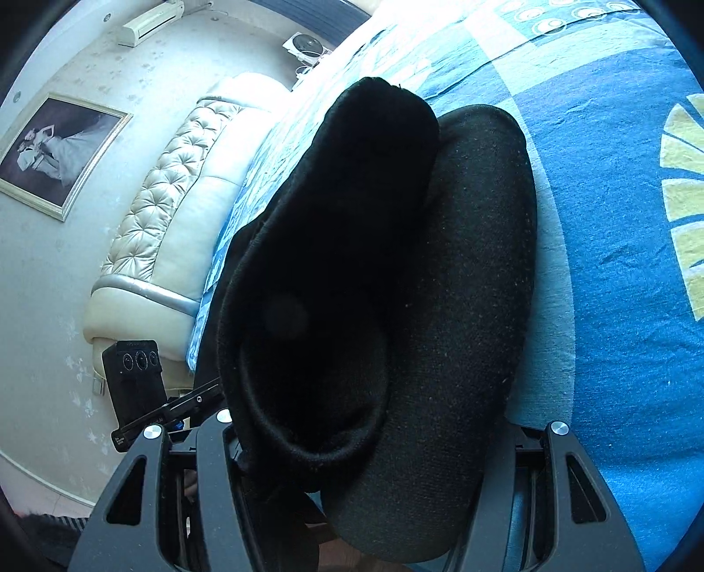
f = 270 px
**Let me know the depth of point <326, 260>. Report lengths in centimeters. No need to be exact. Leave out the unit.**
8

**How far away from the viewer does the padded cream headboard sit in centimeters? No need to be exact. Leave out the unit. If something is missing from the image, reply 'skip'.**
99

